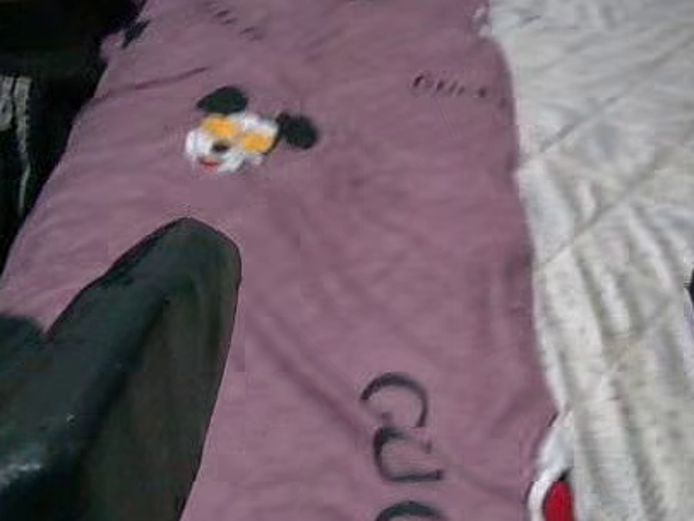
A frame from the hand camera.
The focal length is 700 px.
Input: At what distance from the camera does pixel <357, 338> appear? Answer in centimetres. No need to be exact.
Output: 48 cm
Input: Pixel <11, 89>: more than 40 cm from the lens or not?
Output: yes
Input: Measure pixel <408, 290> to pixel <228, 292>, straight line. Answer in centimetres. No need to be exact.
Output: 42 cm
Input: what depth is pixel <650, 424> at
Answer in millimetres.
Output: 456 mm
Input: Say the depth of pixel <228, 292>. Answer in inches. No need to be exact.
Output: 4 in
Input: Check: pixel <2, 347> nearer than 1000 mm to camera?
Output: yes
